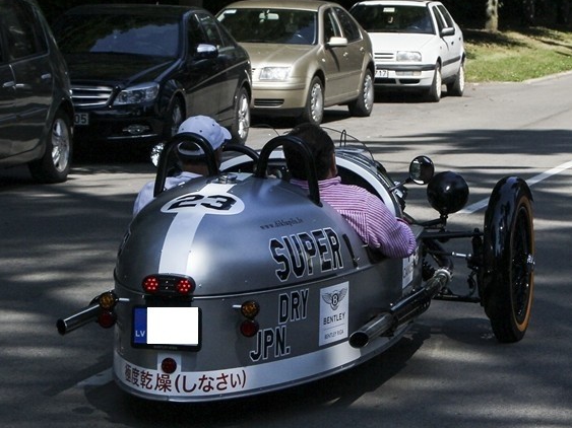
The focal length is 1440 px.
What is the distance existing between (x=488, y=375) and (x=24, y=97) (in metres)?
7.50

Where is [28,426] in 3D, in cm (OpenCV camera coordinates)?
(-106, 88, 594)

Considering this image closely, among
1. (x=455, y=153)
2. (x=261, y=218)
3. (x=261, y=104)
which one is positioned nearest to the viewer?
(x=261, y=218)

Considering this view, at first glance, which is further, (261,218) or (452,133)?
(452,133)

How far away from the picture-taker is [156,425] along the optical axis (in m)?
5.96

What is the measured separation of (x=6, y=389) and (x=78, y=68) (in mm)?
9896

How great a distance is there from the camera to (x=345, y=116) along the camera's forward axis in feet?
74.5

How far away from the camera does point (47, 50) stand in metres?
14.0

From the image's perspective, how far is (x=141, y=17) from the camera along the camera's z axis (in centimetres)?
1710

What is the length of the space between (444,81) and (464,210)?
14.2 metres

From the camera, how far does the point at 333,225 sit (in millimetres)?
6278

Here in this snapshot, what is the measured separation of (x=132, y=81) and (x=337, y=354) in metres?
9.87

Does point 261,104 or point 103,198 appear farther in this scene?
point 261,104

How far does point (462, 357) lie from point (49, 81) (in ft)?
25.0

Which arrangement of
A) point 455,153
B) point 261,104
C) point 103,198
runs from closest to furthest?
point 103,198
point 455,153
point 261,104

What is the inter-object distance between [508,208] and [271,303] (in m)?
1.94

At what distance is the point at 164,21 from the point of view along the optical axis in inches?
667

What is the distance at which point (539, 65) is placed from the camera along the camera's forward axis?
35.9 m

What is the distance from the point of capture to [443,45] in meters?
25.2

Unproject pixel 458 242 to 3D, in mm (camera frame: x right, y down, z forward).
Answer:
(1251, 210, 10458)

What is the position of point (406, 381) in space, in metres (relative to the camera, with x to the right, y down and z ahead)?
(0.56, 0.78, 6.71)

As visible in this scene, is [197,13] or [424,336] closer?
[424,336]

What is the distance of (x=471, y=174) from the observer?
14544mm
